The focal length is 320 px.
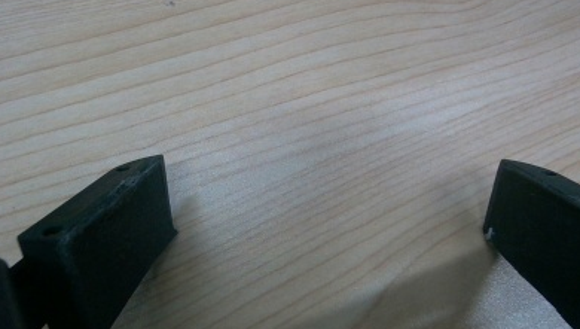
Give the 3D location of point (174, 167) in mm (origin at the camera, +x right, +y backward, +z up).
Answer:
(-38, -108, -1)

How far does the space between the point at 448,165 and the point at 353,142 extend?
3.3 centimetres

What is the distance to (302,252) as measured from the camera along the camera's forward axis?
3.83 inches

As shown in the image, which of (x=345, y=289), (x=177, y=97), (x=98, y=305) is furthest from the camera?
(x=177, y=97)

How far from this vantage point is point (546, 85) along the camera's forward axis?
11.9cm

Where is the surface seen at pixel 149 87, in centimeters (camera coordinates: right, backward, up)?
(-5.2, -12.0, 2.9)

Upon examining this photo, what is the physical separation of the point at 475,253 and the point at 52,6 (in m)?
0.187

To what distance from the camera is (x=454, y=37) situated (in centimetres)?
12.7

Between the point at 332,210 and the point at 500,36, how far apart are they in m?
0.102

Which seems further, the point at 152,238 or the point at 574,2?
the point at 574,2

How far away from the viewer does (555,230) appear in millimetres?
66

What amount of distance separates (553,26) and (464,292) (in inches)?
4.62

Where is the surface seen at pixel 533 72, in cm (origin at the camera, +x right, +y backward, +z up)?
(9.4, -12.1, 3.6)

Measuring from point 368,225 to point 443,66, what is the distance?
71 mm

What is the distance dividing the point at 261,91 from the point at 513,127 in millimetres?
92

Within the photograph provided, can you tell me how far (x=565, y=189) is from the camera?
6.5 centimetres

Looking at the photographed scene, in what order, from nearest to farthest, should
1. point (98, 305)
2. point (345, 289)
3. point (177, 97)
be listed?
point (98, 305)
point (345, 289)
point (177, 97)

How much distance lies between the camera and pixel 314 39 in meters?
0.128

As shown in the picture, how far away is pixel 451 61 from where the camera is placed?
4.84 inches

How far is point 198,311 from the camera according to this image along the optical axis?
3.61 inches

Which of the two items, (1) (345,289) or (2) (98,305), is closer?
(2) (98,305)

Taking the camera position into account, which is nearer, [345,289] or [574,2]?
[345,289]

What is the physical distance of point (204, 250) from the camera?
0.098 metres
